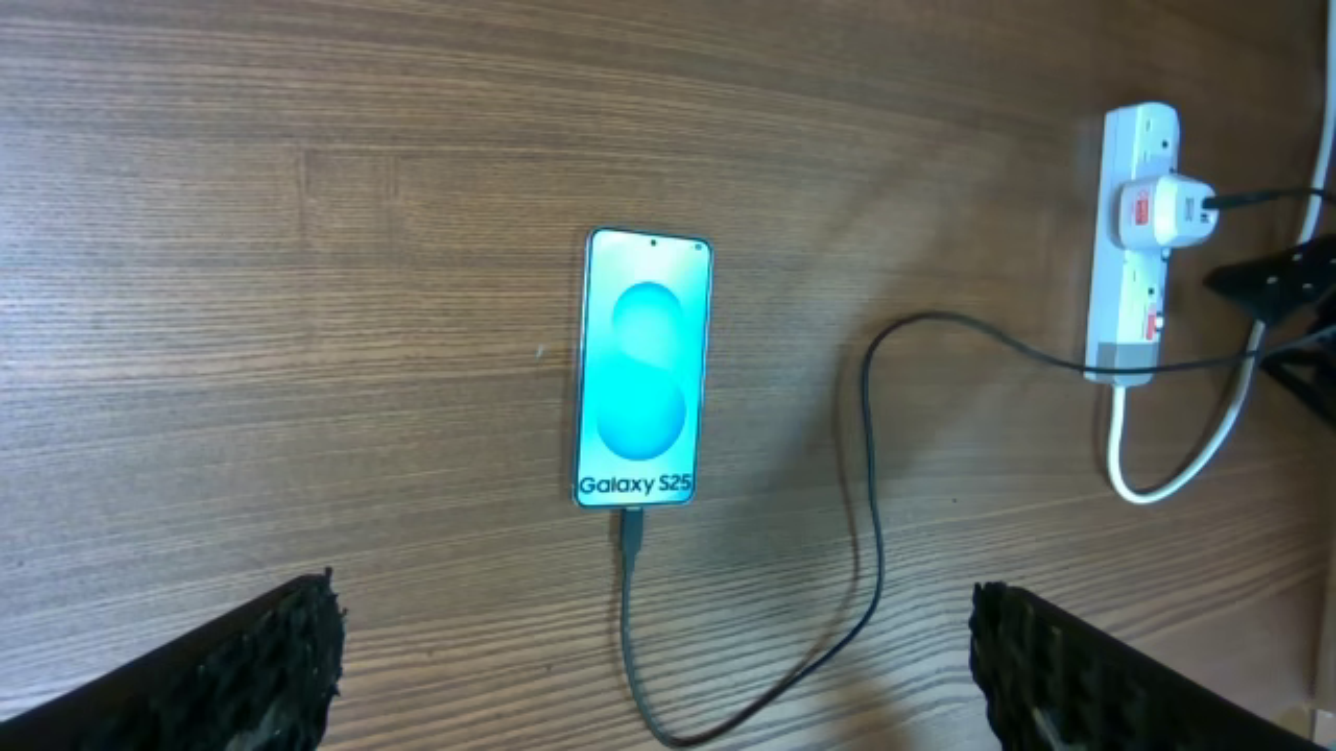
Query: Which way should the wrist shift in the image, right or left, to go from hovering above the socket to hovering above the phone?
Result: left
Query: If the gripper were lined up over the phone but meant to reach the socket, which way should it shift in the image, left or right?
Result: right
